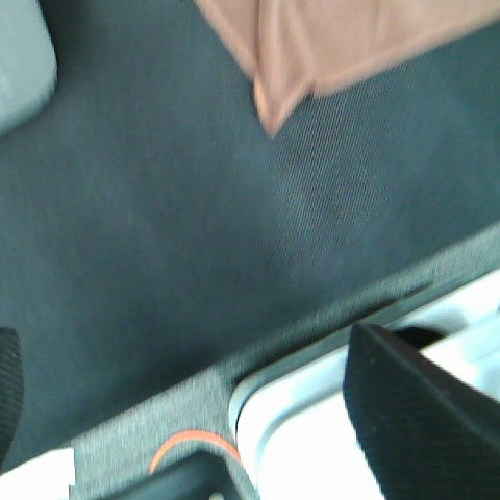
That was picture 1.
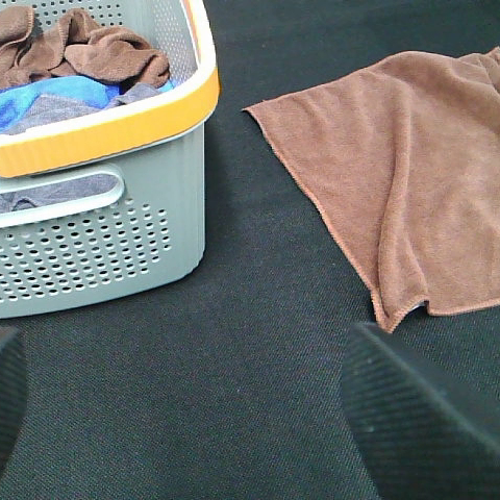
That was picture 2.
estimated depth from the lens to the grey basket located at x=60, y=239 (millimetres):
354
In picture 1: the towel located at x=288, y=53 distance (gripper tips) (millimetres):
299
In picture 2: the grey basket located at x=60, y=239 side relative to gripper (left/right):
left
